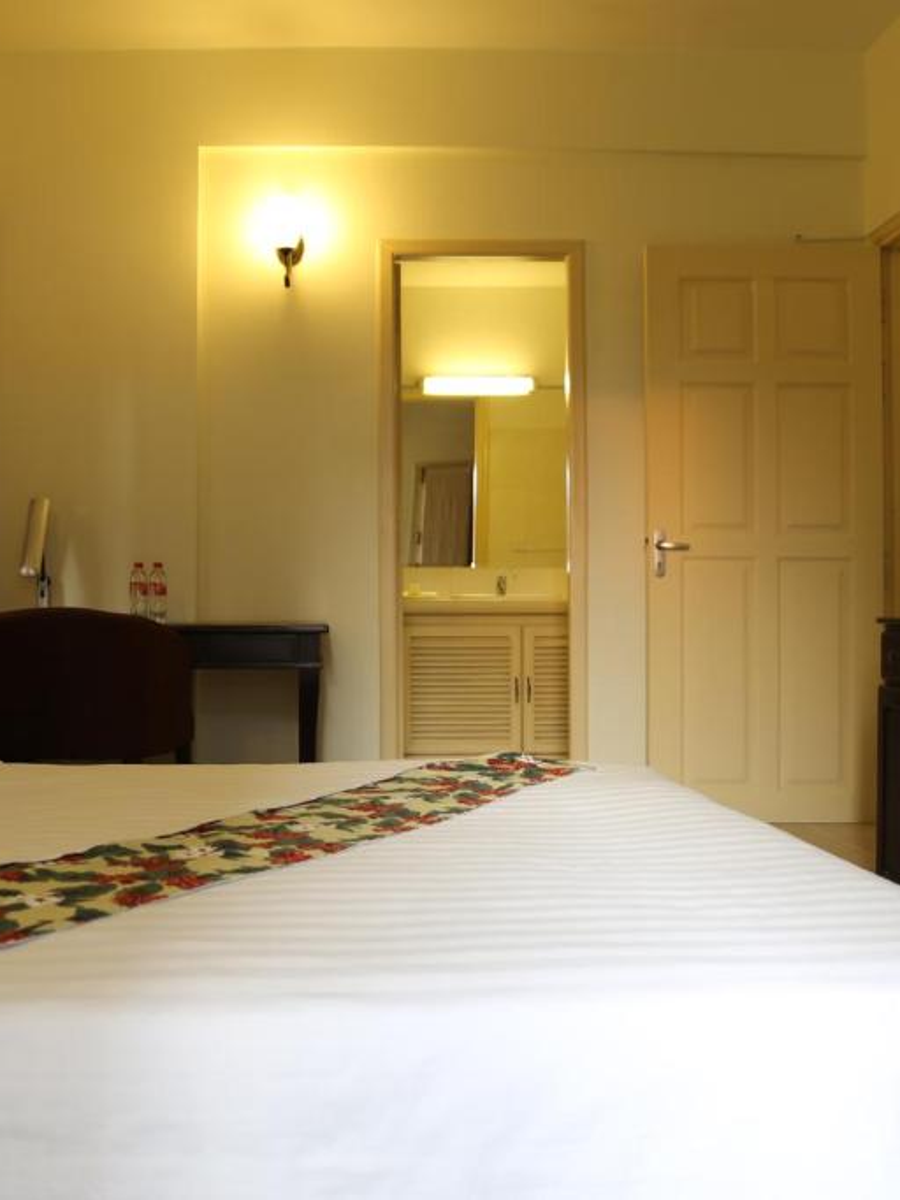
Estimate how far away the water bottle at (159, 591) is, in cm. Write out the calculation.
Opposite edges: (159, 561), (159, 620)
Physical size ≈ 22.2 cm
Size in pixels = 620 − 561 = 59 px
Focal length ≈ 1130 px
Distance = focal length × physical size ÷ size in pixels = 1130 × 22.2 ÷ 59 = 425.2 cm
